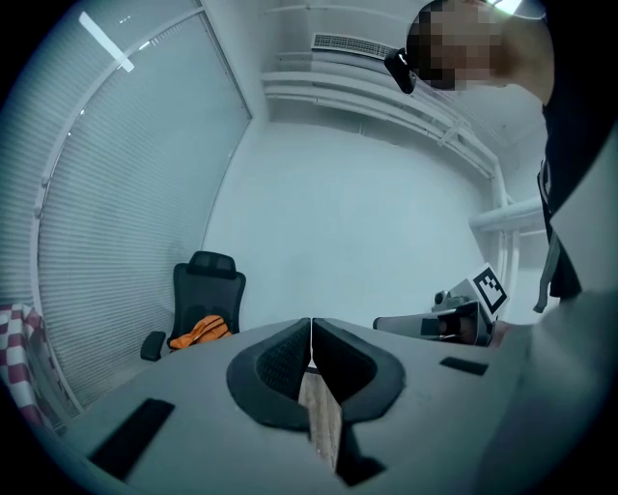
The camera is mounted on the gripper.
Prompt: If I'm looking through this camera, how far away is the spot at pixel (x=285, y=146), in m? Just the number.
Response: 1.384

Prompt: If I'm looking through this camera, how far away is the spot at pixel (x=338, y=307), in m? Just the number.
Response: 1.172

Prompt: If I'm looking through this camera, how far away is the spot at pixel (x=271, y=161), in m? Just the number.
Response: 1.359

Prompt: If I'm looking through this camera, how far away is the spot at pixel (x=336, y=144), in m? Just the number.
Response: 1.379

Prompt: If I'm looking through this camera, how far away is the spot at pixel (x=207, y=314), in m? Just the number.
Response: 0.811

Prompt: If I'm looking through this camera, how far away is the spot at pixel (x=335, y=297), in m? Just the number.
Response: 1.185

